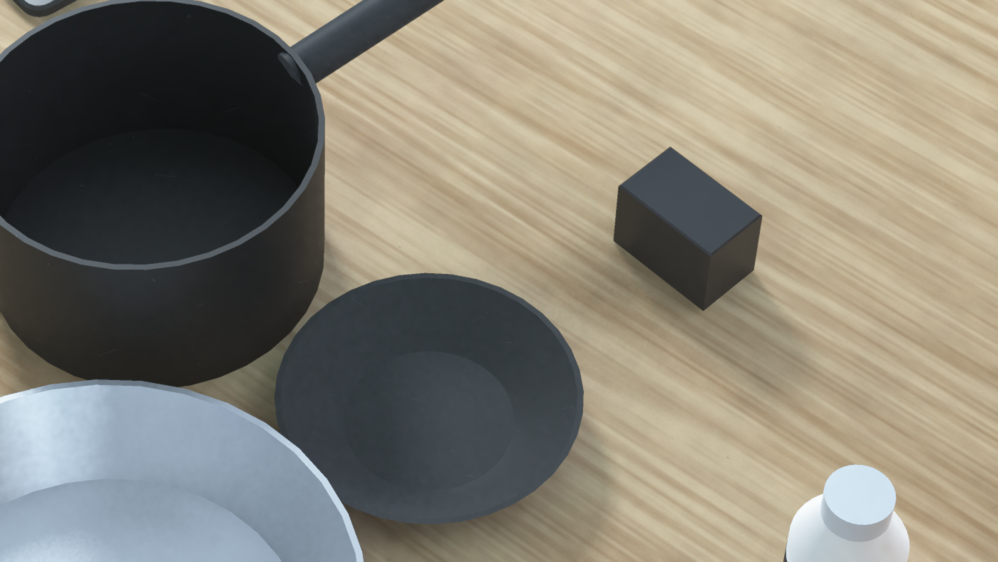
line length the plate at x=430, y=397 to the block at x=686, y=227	0.15 m
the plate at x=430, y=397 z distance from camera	1.32 m
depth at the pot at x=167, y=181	1.40 m
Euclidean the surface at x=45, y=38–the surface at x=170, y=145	0.10 m
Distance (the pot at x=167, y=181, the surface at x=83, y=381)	0.16 m
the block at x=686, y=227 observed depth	1.34 m
